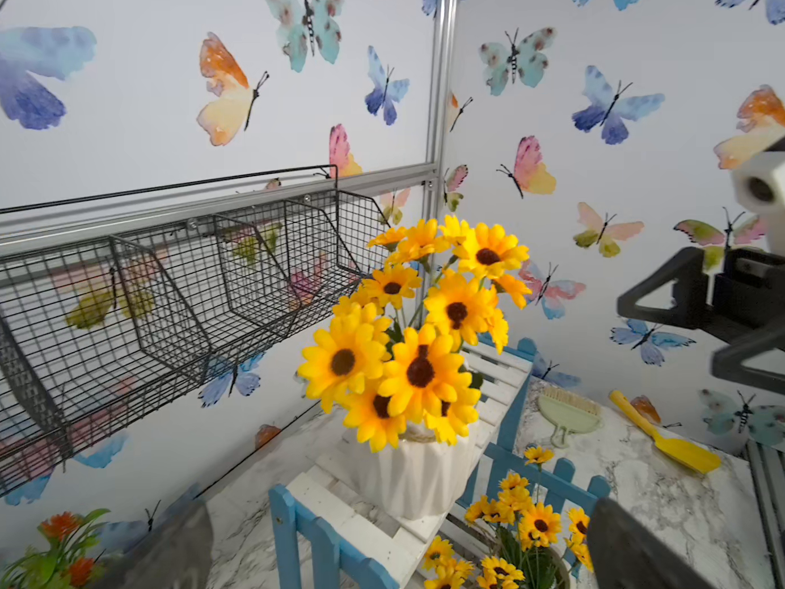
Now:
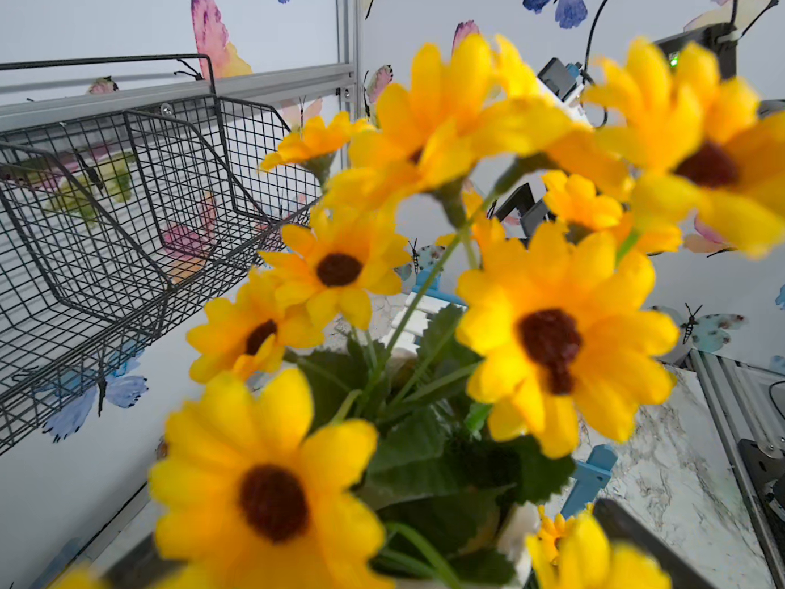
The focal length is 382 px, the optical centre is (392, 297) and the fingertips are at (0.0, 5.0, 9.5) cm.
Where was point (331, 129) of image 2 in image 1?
[397, 232]
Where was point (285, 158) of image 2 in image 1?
[377, 242]
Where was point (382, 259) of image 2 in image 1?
[406, 288]
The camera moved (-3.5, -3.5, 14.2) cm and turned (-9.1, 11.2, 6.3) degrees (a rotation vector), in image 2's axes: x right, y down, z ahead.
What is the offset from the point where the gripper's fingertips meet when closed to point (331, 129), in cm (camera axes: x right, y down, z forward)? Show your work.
Match in image 1: (397, 232)
Lens distortion: small
Without the rotation = (397, 232) rotated by (9.1, -11.2, -6.3) degrees = (309, 169)
Shift in y = 169 − 129 = 40 px
Pixels from centre = 169 − 297 = -128 px
Depth = (focal length × move down − pixels from centre × move ahead) ÷ shift = (382 × (-3.5) − (-128) × 14.2) ÷ 40 = (-1337 − (-1817.6)) ÷ 40 = 480.6 ÷ 40 = 12.0 cm
Right of the camera ≈ -1.9 cm
Down from the camera ≈ -5.0 cm
From the fingertips = (right, down, depth) − fingertips = (-1.9, -5.0, 12.0) − (0.0, 5.0, 9.5) = (-1.9, -10.0, 2.5) cm
Between the fingers? no
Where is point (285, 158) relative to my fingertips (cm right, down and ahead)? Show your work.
Match in image 1: (377, 242)
Lens distortion: small
Without the rotation = (377, 242) rotated by (9.1, -11.2, -6.3) degrees = (289, 182)
Shift in y = 182 − 158 = 24 px
Pixels from centre = 182 − 297 = -115 px
Depth = (focal length × move down − pixels from centre × move ahead) ÷ shift = (382 × (-3.5) − (-115) × 14.2) ÷ 24 = (-1337 − (-1633)) ÷ 24 = 296 ÷ 24 = 12.3 cm
Right of the camera ≈ -3.5 cm
Down from the camera ≈ -4.2 cm
From the fingertips = (right, down, depth) − fingertips = (-3.5, -4.2, 12.3) − (0.0, 5.0, 9.5) = (-3.5, -9.2, 2.8) cm
Between the fingers? no
